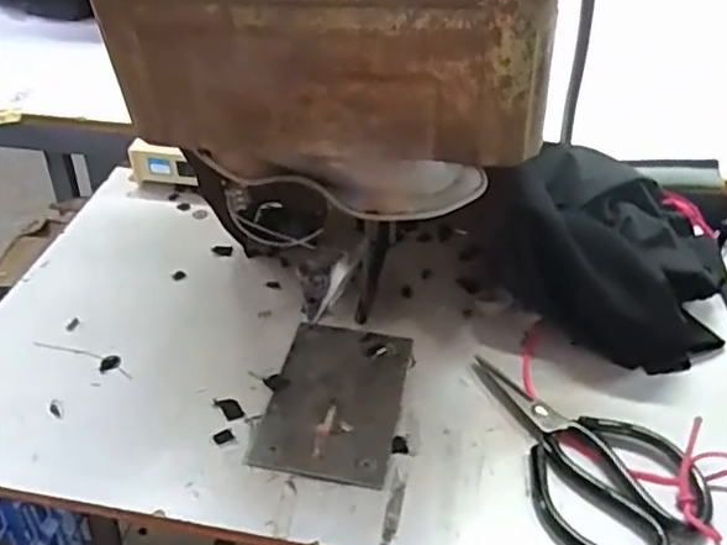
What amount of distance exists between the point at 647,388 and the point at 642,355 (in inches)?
0.99

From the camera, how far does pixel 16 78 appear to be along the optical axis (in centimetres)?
100.5

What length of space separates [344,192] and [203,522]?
22.6 cm

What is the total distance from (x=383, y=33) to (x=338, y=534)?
30.0cm

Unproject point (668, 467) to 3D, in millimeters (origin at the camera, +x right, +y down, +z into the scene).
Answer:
(202, 129, 493)

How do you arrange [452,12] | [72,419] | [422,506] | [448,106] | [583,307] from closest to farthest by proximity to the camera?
1. [452,12]
2. [448,106]
3. [422,506]
4. [72,419]
5. [583,307]

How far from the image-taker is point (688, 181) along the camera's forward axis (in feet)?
2.172

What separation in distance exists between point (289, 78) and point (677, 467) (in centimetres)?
35.8

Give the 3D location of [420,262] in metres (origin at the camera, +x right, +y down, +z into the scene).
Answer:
(0.054, -0.010, 0.688)

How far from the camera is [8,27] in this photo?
1.004m

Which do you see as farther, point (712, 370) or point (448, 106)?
point (712, 370)

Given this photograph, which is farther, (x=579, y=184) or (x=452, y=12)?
(x=579, y=184)

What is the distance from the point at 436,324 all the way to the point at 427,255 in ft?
0.366

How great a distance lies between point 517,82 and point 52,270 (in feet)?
1.560

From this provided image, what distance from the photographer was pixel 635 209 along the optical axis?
0.581 m

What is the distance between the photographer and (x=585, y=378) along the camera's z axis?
1.838ft

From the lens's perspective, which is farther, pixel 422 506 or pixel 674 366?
pixel 674 366

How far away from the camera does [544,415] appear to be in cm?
52.1

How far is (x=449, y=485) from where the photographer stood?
48.7cm

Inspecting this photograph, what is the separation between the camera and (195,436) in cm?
51.2

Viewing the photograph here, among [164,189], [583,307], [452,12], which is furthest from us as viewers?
[164,189]

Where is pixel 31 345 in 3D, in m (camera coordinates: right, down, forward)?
(-0.267, 0.058, 0.580)

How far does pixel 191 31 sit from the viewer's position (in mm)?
355
